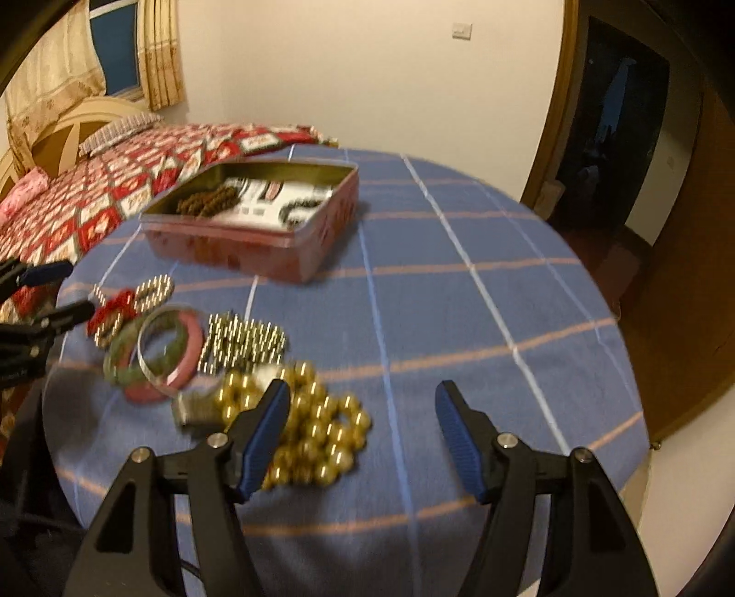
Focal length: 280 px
<question>Tell me if pixel x=518, y=525 is beyond 2cm from the camera. (Y/N)</question>
<answer>Y</answer>
<question>Estimate the distance between the camera and pixel x=498, y=180. A rough figure will do. Tell me briefly.</question>
<answer>Estimated at 111cm.</answer>
<question>Next: pixel x=265, y=102 or pixel x=264, y=357, which is closer to the camera? Tell me briefly.</question>
<answer>That's pixel x=264, y=357.</answer>
<question>How far away does pixel x=486, y=372 sit from the point where this was shot? A rough figure will do. Tell me briefly.</question>
<answer>I'd estimate 16cm.</answer>
